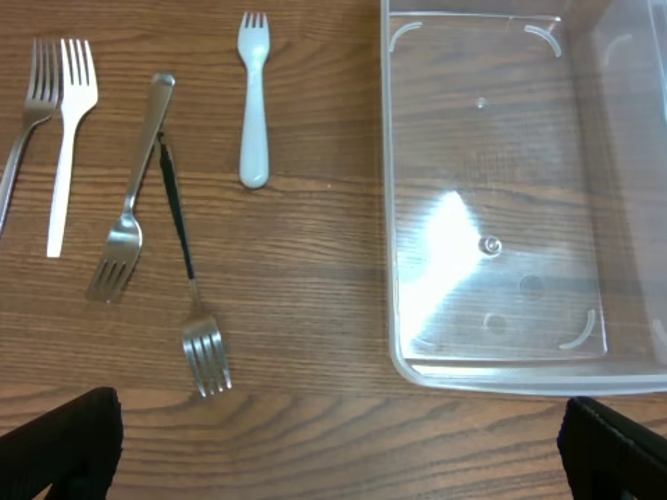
Query: Which half of the picture (left or right) would you mask so that the white fork at (81, 84) disappears?
A. right
B. left
Result: B
Query: If I push the metal fork at (43, 88) from its left side, will it move toward the centre or away from the centre of the photo?
A. toward the centre
B. away from the centre
Result: A
Query: When listing objects in order starting from the image's left edge, does the white fork at (81, 84) come before or after the gripper?
A. before
B. after
Result: A
